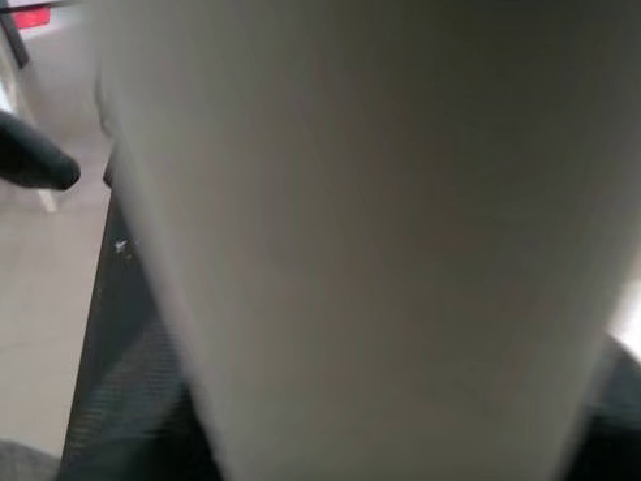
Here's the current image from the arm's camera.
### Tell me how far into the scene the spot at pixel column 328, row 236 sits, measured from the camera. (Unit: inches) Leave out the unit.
2.1

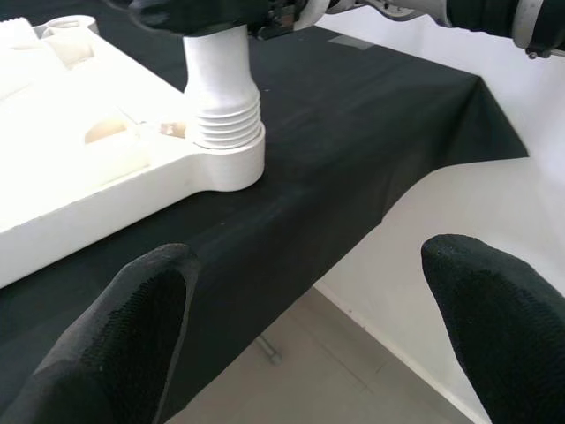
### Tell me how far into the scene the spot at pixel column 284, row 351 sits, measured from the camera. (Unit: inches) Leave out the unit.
34.8

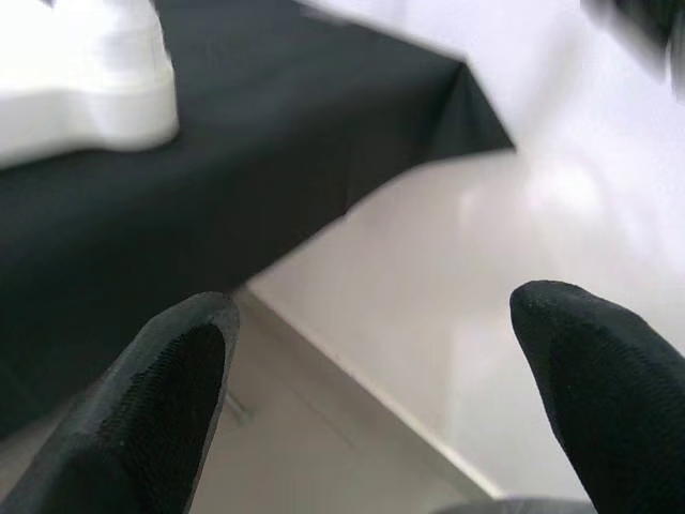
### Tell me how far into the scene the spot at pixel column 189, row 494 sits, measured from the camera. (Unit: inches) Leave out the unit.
2.9

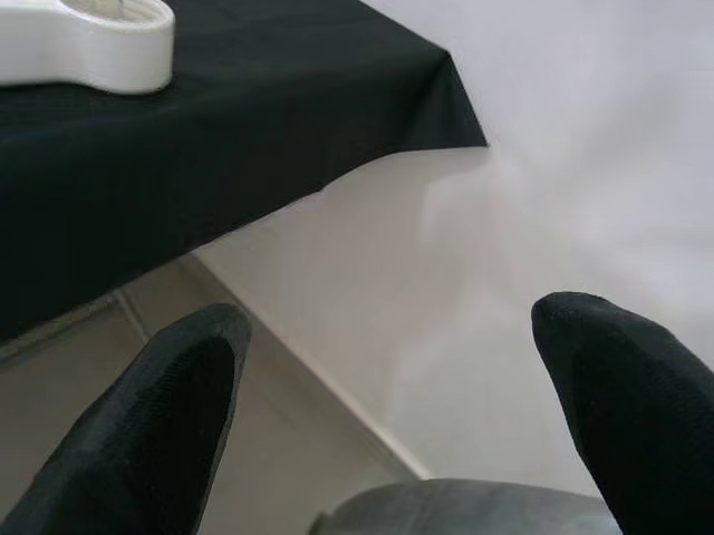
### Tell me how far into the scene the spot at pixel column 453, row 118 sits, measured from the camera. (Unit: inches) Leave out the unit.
19.4

